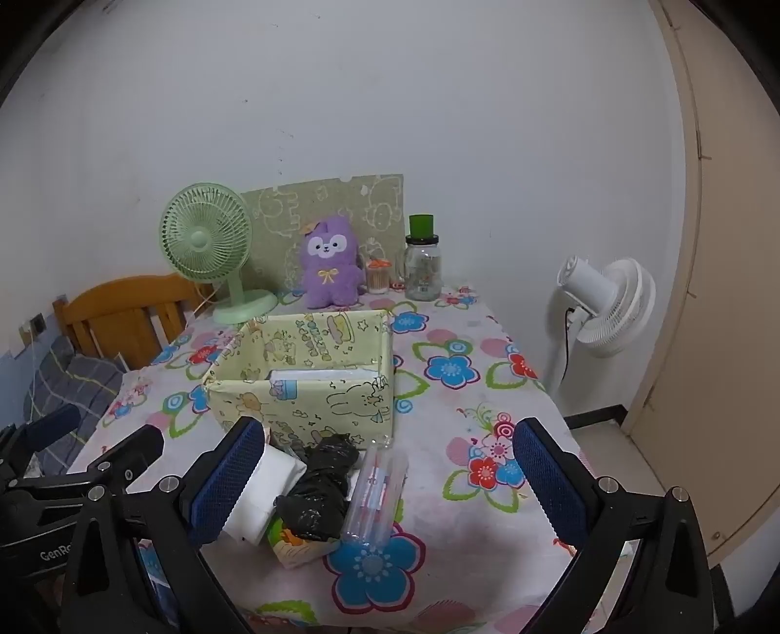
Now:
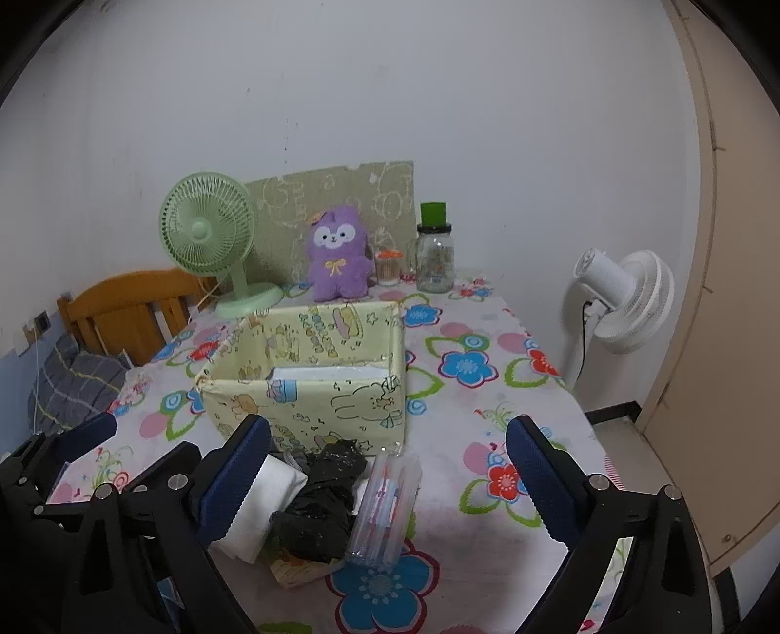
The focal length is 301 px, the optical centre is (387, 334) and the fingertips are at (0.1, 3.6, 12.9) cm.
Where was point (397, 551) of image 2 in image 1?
[387, 533]
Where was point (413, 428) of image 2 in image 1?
[401, 425]
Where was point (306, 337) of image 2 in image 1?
[302, 342]
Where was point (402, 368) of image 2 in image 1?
[390, 371]
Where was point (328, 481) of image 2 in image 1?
[325, 469]
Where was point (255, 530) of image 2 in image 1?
[260, 513]
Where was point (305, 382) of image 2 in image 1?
[304, 381]
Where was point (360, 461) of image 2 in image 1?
[353, 452]
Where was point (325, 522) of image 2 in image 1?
[323, 504]
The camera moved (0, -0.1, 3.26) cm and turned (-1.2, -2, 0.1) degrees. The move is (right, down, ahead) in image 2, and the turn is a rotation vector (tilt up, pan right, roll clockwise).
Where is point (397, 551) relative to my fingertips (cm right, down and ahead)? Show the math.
Match in image 1: (387, 533)
Lens distortion: too large to triangulate
Estimated depth: about 17.6 cm
Right of the camera: about 0.7 cm
Down from the camera: about 15.7 cm
Offset = (right, down, depth) - fingertips = (0.7, 15.7, 17.6) - (0.1, 3.6, 12.9) = (0.6, 12.1, 4.7) cm
Is that point where the fingertips would close? no
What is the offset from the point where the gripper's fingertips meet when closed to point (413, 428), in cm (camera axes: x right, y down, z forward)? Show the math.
Match in image 1: (401, 425)
Lens distortion: small
Without the rotation = (401, 425) rotated by (1.2, 2, -0.1) degrees = (412, 418)
Parallax in y = 418 - 428 = -10 px
Pixels from centre = 418 - 334 = 84 px
Depth = (focal length * move down - pixels from centre * move ahead) / parallax = (301 * (-0.1) - 84 * 3.26) / (-10) = (-30.1 - 273.84) / (-10) = -303.94 / (-10) = 30.4 cm
Right of the camera: about 2.7 cm
Down from the camera: about 9.9 cm
Offset = (right, down, depth) - fingertips = (2.7, 9.9, 30.4) - (0.1, 3.6, 12.9) = (2.6, 6.3, 17.5) cm
Is that point where the fingertips would close? no
